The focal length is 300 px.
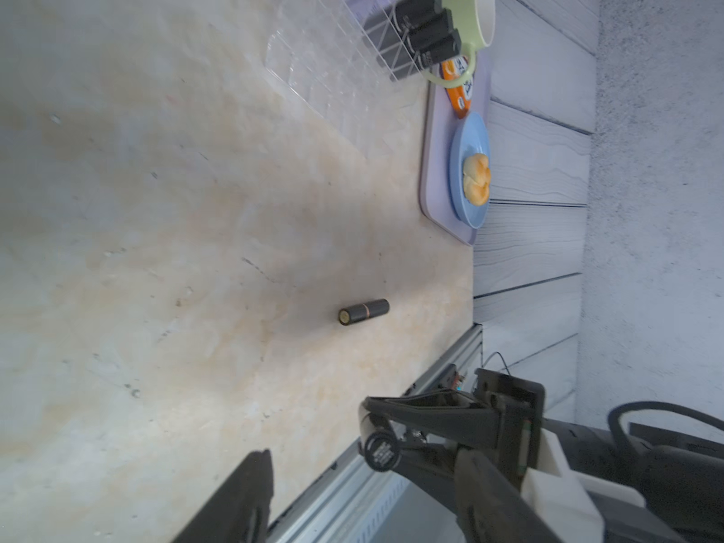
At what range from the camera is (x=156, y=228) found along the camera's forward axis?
185 mm

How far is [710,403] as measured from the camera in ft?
1.907

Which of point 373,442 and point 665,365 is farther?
point 665,365

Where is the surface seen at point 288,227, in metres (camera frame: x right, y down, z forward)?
(-0.065, -0.035, 0.268)

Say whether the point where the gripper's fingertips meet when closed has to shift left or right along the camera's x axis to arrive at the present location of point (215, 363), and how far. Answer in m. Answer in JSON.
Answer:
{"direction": "left", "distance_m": 0.106}

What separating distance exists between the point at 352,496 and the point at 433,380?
0.231 meters

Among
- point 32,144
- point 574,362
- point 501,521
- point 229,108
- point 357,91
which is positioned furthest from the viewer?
point 574,362

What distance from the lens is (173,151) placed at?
0.192m

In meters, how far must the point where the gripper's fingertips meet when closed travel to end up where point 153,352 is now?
0.158

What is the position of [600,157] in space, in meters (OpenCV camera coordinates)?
(0.484, -0.216, 0.640)

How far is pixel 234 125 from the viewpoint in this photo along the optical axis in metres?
0.225

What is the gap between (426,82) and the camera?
47.8 cm

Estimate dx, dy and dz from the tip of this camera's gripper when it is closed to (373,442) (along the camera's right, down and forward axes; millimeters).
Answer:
(8, 32, 70)

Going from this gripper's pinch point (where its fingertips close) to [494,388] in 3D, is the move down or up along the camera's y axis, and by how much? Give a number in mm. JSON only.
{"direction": "down", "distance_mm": 20}

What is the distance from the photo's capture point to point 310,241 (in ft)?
0.953

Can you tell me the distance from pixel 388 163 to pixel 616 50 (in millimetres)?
569

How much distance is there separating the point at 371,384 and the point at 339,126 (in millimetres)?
286

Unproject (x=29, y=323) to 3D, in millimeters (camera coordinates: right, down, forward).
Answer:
(-159, 23, 141)

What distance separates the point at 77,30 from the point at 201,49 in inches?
2.61

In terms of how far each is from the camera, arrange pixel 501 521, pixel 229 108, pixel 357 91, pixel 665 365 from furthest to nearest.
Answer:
1. pixel 665 365
2. pixel 357 91
3. pixel 229 108
4. pixel 501 521

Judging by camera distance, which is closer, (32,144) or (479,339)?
(32,144)

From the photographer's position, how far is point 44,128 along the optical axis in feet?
0.479

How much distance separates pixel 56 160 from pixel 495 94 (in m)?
0.776

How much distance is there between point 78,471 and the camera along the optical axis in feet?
0.509

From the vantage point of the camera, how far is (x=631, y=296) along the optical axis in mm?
633

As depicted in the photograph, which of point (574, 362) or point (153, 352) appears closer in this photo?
point (153, 352)

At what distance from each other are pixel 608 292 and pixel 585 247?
0.324ft
